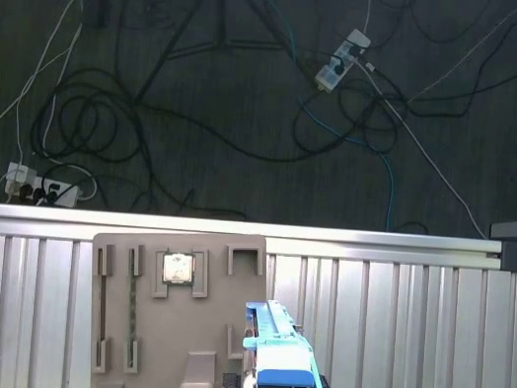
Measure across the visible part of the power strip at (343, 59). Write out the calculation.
Physical size ≈ 24.5 cm
Edges: (319, 89), (363, 35)
Size in the image = sqrt((363 - 319)^2 + (89 - 35)^2) = 70 px
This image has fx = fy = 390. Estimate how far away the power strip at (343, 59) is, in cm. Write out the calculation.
Depth = focal length * physical size / size in the image = 390 * 24.5 / 70 = 136.5 cm
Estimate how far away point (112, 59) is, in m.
1.300
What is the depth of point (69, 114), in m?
1.289
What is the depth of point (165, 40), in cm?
130.8
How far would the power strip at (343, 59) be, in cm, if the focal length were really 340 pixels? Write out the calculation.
Depth = focal length * physical size / size in the image = 340 * 24.5 / 70 = 119.0 cm
